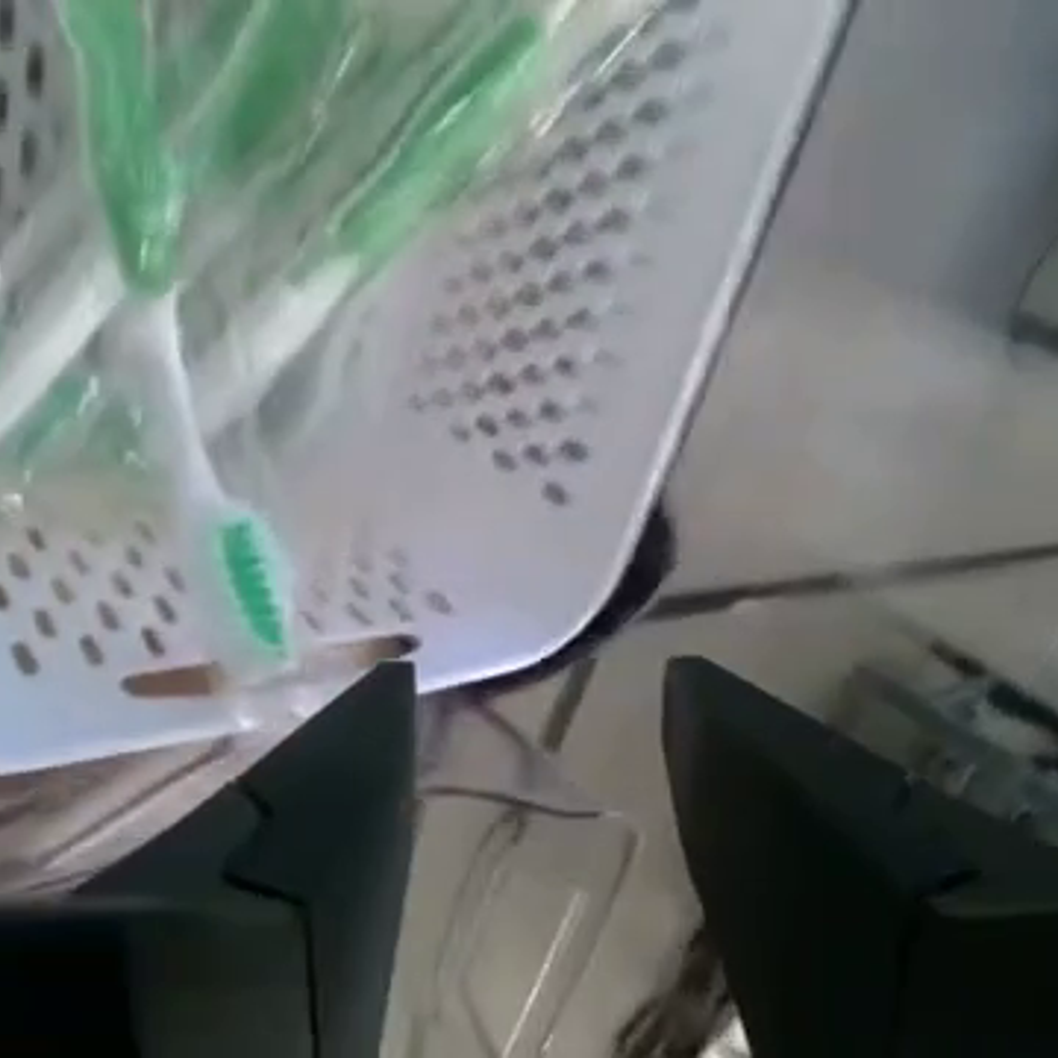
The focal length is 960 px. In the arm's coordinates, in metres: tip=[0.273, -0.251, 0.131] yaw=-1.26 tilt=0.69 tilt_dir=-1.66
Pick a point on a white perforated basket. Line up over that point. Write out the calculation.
White perforated basket: at (683, 268)
Going straight down, the gripper lands at: (184, 370)
Error right in the image: about 0.093 m
Error up in the image: about 0.011 m
Image right, in the arm's axes = (cos(yaw), sin(yaw)) = (cos(-1.26), sin(-1.26)) = (0.306, -0.952)
Image up, in the arm's axes = (-sin(yaw), cos(yaw)) = (0.952, 0.306)
Move = error right * image right + error up * image up = 0.093 * (0.306, -0.952) + 0.011 * (0.952, 0.306) = (0.039, -0.085) m
New position = tip + move = (0.273, -0.251) + (0.039, -0.085) = (0.312, -0.336) m
Distance to move = sqrt(0.039^2 + (-0.085)^2) = 0.094 m
Lined up before the move (within 0.02 m)? 0.094 >= 0.02, so no
